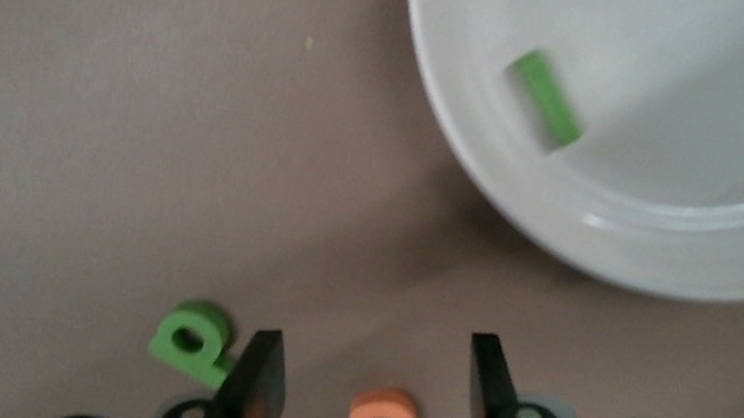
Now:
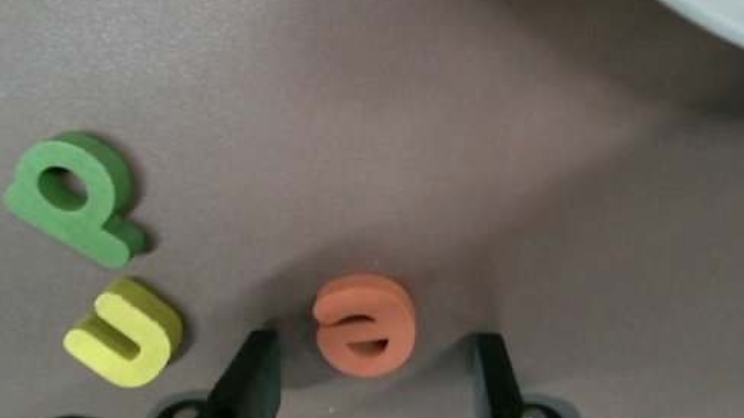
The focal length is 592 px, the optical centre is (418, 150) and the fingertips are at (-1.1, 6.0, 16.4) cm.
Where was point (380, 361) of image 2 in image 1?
out of view
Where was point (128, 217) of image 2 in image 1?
[227, 354]
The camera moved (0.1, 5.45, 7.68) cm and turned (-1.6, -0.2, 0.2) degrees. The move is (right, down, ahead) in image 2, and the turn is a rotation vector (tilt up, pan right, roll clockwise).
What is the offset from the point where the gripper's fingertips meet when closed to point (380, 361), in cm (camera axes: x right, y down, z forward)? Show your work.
Same point in image 1: out of view, so can't triangulate
Depth by eye ≈ 15.0 cm
Right of the camera = (x − centre x) × depth ÷ focal length = (380 − 418) × 15.0 ÷ 592 = -1.0 cm
Down from the camera = (y − centre y) × depth ÷ focal length = (361 − 150) × 15.0 ÷ 592 = 5.3 cm
Offset = (right, down, depth) − fingertips = (-1.0, 5.3, 15.0) − (-1.1, 6.0, 16.4) = (0.1, -0.7, -1.4) cm
Between the fingers? yes
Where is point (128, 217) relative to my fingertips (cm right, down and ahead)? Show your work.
Same point in image 1: (227, 354)
Lens distortion: small
Without the rotation = (227, 354) rotated by (1.6, 0.2, -0.2) degrees = (232, 336)
Disparity in y = 336 − 217 = 119 px
Pixels from centre = 336 − 150 = 186 px
Depth = (focal length × move down − pixels from centre × move ahead) ÷ disparity = (592 × 5.45 − 186 × 7.68) ÷ 119 = (3226.4 − 1428.48) ÷ 119 = 1797.92 ÷ 119 = 15.1 cm
Right of the camera = (x − centre x) × depth ÷ focal length = (128 − 418) × 15.1 ÷ 592 = -7.4 cm
Down from the camera = (y − centre y) × depth ÷ focal length = (217 − 150) × 15.1 ÷ 592 = 1.7 cm
Offset = (right, down, depth) − fingertips = (-7.4, 1.7, 15.1) − (-1.1, 6.0, 16.4) = (-6.3, -4.3, -1.3) cm
Between the fingers? no
